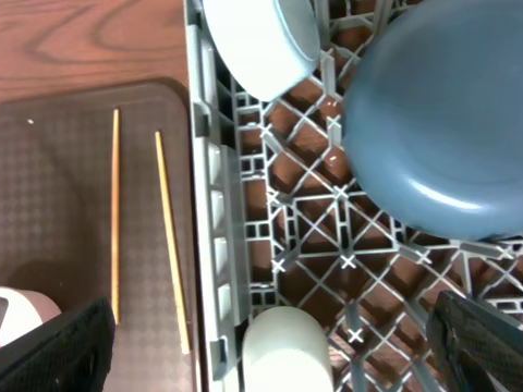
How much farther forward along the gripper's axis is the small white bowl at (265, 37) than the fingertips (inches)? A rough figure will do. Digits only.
8
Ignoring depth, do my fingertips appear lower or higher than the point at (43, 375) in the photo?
higher
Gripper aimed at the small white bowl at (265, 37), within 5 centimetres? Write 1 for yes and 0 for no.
0
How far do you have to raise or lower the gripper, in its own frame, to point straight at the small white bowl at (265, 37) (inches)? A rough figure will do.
up 3
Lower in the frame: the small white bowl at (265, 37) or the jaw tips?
the jaw tips
